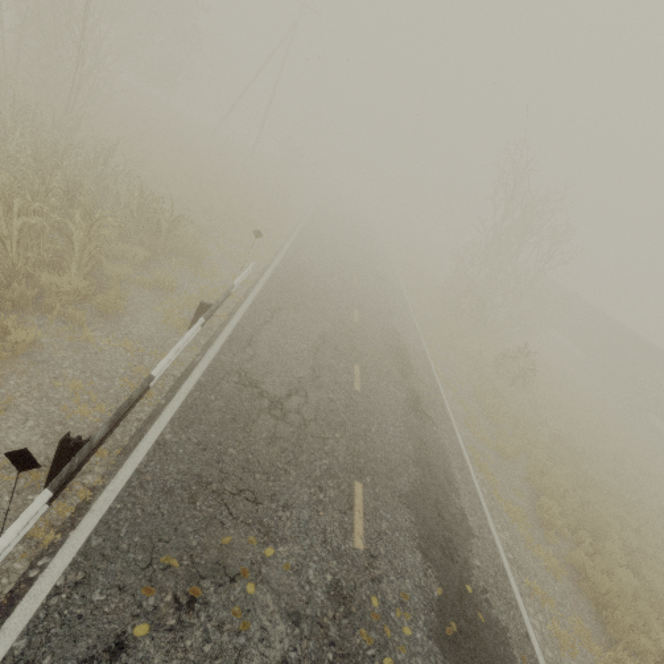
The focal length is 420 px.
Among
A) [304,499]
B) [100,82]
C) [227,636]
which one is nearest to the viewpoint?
[227,636]

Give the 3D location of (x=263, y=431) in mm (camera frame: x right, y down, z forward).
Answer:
(-1265, 1882, 7898)

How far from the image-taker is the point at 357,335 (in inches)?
578

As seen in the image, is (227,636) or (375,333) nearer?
(227,636)

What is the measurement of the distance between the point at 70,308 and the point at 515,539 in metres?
10.8

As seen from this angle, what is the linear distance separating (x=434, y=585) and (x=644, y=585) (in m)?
8.35

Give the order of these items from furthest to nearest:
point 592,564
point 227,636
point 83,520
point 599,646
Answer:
point 592,564, point 599,646, point 83,520, point 227,636

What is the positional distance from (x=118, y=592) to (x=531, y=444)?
14326 mm

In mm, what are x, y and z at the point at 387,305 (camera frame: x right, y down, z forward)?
(2753, -1211, 20531)

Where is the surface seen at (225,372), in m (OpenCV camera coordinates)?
(-2.22, 0.90, 9.02)

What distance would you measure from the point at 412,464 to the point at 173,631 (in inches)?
244

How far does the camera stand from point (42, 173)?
31.0ft

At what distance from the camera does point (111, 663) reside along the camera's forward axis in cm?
391

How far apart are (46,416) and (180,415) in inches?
72.3

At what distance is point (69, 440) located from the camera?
507 cm

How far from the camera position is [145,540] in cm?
511

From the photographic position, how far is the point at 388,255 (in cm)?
3468

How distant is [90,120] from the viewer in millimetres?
20377

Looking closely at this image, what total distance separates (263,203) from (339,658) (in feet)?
77.3

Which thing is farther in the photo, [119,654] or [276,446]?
[276,446]

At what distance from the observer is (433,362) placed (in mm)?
17489

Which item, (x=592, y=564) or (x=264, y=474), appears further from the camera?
(x=592, y=564)
